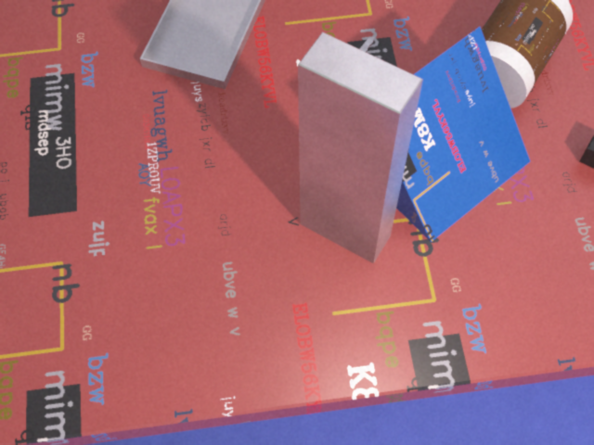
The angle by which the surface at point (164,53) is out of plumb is 90 deg.
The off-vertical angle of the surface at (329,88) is 0 deg.
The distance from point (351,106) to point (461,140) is 19.5 cm.
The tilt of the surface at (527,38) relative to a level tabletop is 20 deg.
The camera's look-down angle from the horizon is 63 deg.
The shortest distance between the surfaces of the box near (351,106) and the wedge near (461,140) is 2.1 cm.
